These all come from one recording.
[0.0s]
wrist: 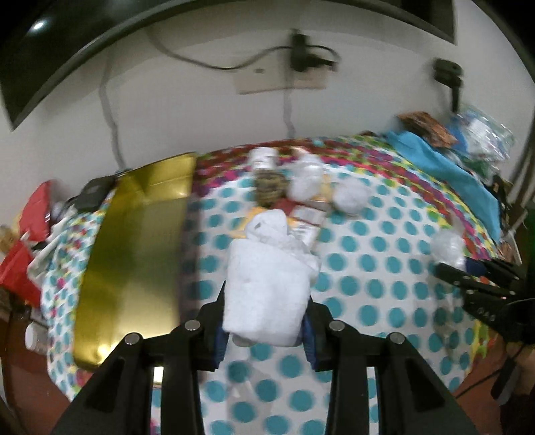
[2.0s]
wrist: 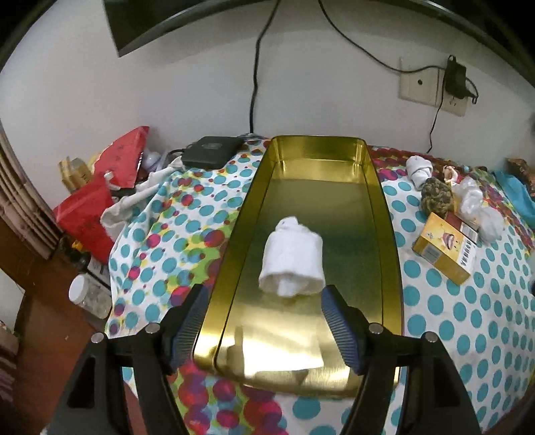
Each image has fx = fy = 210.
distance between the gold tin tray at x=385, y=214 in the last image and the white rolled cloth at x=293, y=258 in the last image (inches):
4.3
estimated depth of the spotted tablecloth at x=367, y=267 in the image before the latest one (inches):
8.6
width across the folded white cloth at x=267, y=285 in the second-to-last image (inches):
1.6
